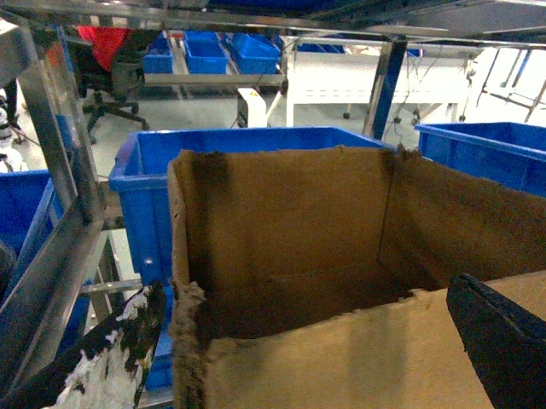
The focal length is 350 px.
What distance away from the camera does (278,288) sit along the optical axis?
47.7cm

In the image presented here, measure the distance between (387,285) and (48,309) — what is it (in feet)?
1.59

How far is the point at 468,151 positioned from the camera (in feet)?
2.56

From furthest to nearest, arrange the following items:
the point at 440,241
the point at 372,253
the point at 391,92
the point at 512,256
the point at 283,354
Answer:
1. the point at 391,92
2. the point at 372,253
3. the point at 440,241
4. the point at 512,256
5. the point at 283,354

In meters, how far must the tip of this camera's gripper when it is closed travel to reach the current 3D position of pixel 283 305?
0.36

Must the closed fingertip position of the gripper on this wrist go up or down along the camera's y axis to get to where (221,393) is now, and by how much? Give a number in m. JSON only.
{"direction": "down", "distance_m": 0.048}

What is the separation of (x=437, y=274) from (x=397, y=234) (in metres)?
0.08

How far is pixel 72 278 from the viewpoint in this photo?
55.4 cm

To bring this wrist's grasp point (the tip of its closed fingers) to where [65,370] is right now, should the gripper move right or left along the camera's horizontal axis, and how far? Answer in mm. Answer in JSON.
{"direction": "left", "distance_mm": 49}

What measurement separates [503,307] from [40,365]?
0.49 metres

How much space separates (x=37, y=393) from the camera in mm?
59

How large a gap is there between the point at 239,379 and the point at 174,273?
74mm

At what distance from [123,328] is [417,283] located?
1.494 ft

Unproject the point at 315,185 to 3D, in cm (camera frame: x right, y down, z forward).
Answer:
(4.5, -3.6, 46.0)

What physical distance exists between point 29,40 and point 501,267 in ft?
2.51

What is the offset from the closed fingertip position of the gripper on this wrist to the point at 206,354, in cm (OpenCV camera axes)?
(-3.6, 3.1, 2.7)

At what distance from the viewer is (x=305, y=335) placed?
138mm

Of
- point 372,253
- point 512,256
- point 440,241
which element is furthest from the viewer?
point 372,253

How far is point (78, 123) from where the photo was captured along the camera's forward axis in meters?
0.69

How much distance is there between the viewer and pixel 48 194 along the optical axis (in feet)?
2.47

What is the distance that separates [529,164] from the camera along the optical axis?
62.8 centimetres

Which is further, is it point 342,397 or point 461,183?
point 461,183

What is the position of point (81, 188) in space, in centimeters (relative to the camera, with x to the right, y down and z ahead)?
(-43.5, -5.2, 74.1)

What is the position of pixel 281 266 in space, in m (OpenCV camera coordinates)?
(0.001, 0.077, 0.489)

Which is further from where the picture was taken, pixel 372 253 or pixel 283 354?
pixel 372 253

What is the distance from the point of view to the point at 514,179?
67.6 cm

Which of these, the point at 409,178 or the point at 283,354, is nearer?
the point at 283,354
